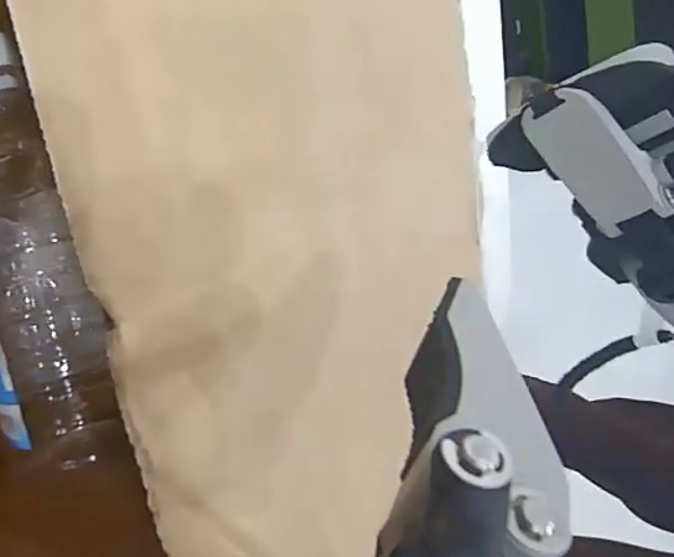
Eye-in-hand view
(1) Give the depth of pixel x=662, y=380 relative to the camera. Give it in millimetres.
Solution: 2239 millimetres
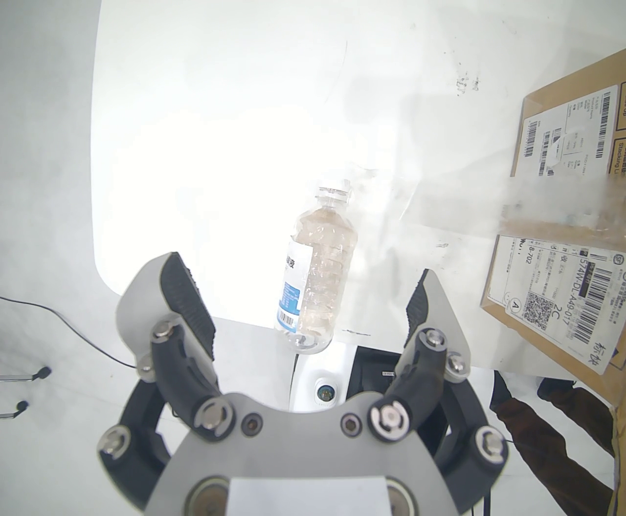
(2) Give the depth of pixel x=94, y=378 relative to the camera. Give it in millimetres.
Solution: 1117 millimetres
